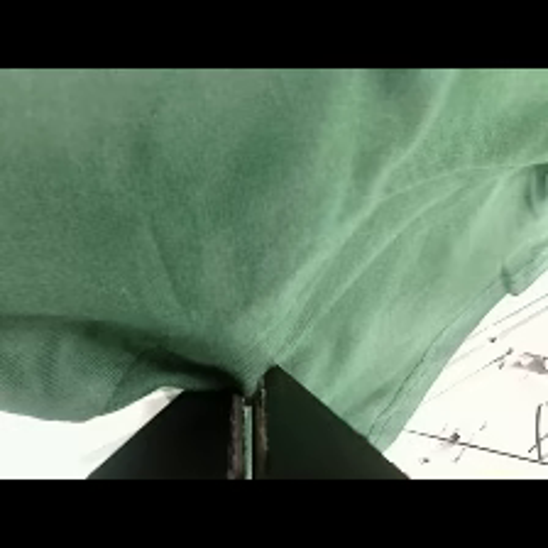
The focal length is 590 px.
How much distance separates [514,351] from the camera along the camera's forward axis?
1.051ft

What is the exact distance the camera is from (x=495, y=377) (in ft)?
1.063

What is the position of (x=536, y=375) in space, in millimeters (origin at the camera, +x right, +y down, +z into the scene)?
(162, 53, 337)

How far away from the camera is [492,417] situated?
344mm

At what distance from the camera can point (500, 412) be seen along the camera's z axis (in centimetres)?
34.4

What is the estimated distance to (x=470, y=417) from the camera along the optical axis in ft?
1.096

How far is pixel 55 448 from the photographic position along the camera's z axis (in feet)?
0.569

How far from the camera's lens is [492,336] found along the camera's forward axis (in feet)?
0.987

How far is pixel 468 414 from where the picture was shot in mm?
331

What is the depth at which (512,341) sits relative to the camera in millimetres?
315
